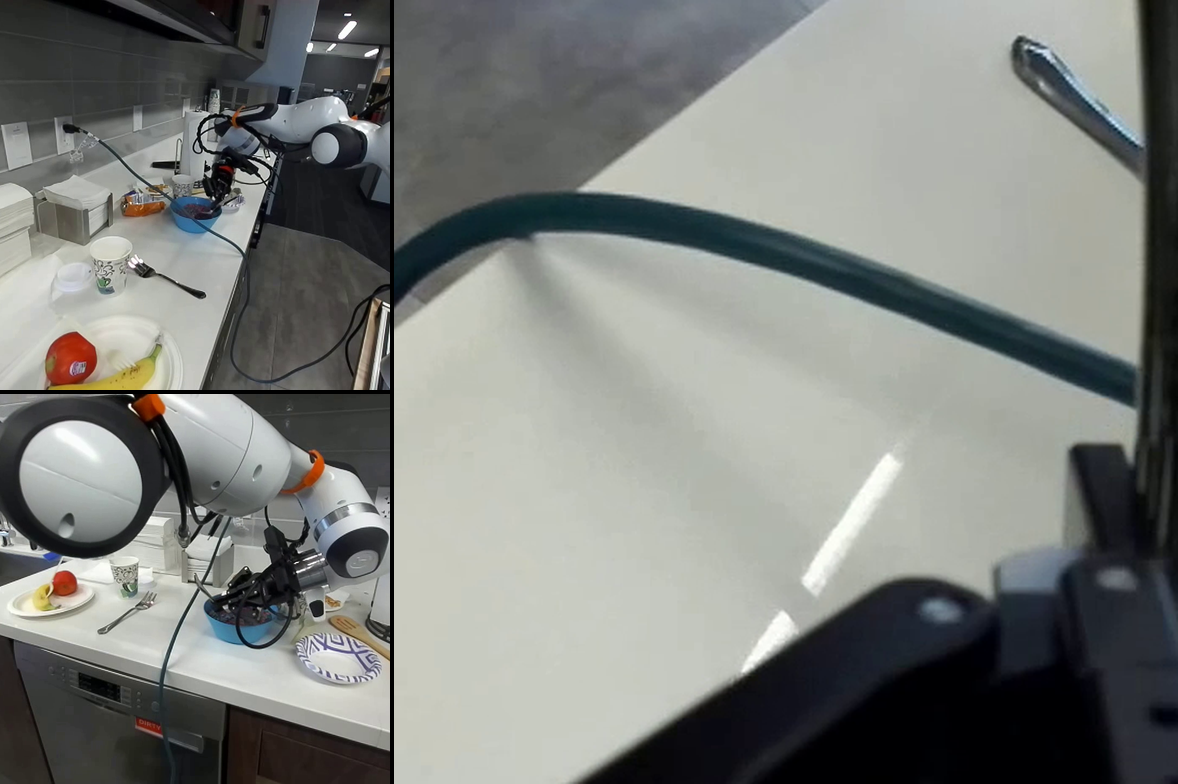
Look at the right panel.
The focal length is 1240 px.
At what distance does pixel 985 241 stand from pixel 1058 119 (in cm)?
8.4

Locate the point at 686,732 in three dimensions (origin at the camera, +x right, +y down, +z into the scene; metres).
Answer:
(-0.008, 0.028, 0.103)

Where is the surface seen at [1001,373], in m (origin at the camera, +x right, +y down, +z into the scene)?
(0.057, -0.005, 0.321)

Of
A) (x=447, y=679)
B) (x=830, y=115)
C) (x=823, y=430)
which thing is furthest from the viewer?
(x=830, y=115)

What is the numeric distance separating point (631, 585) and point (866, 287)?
0.073 m

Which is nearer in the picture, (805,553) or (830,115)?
(805,553)

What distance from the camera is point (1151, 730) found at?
0.092 meters

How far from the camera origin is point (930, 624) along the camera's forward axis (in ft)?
0.380

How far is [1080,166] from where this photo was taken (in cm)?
40.2

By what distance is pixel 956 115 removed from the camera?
38.6 cm

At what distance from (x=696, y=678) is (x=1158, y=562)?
120 mm

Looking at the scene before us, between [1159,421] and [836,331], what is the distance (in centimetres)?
15.6

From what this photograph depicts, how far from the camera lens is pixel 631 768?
9.9 cm

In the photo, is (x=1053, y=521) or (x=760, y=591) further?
(x=1053, y=521)

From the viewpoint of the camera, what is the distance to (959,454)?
0.296m

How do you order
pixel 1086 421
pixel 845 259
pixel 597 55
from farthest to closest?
pixel 597 55, pixel 1086 421, pixel 845 259

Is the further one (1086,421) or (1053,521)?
(1086,421)

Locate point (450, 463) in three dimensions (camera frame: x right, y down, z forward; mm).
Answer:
(-61, 13, 237)

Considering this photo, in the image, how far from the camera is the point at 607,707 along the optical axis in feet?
0.726

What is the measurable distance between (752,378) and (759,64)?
116 mm

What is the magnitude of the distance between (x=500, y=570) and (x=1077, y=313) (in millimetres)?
192

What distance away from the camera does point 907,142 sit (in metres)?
0.365

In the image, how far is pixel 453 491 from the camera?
234 millimetres
